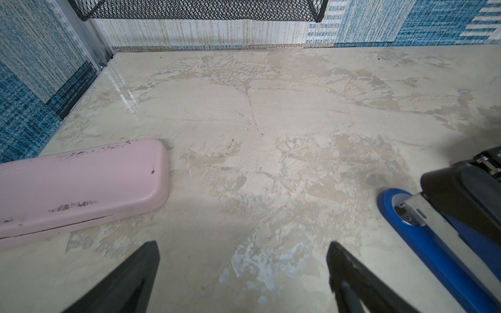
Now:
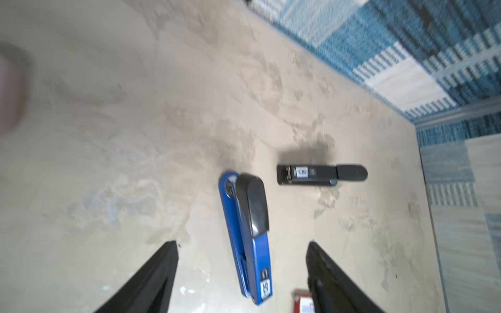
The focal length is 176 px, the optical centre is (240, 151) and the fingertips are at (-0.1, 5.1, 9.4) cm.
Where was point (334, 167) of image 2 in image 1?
out of view
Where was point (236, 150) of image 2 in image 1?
[377, 163]
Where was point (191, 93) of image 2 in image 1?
[293, 123]
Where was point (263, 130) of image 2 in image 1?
[396, 131]
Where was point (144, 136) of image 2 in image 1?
[267, 175]
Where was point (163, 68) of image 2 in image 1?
[261, 113]
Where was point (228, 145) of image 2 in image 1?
[363, 160]
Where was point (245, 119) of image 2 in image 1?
[364, 126]
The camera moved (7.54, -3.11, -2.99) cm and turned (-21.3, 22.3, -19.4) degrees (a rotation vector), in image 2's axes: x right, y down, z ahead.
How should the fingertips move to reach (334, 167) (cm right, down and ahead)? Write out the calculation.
Same point in image 1: out of view, so can't triangulate
Depth by eye ≈ 28.8 cm
Right of the camera ≈ 15.6 cm
Down from the camera ≈ 2.5 cm
From the fingertips = (right, down, depth) - fingertips = (15.6, 2.5, 28.8) - (-0.1, 5.1, 9.4) = (15.7, -2.6, 19.4) cm
Between the fingers? no
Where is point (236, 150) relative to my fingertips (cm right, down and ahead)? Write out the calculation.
Same point in image 1: (377, 163)
Lens distortion: small
Without the rotation = (377, 163) rotated by (21.3, -22.3, 19.4) degrees = (291, 128)
Parallax in x = 291 - 236 = 55 px
Pixels from centre = 291 - 240 = 51 px
Depth = (focal length × move right - pixels from centre × move ahead) / parallax = (176 × 7.54 - 51 × (-2.99)) / 55 = (1327.04 - (-152.49)) / 55 = 1479.53 / 55 = 26.9 cm
Right of the camera ≈ -0.6 cm
Down from the camera ≈ 0.0 cm
From the fingertips = (right, down, depth) - fingertips = (-0.6, 0.0, 26.9) - (-0.1, 5.1, 9.4) = (-0.5, -5.1, 17.5) cm
Between the fingers? no
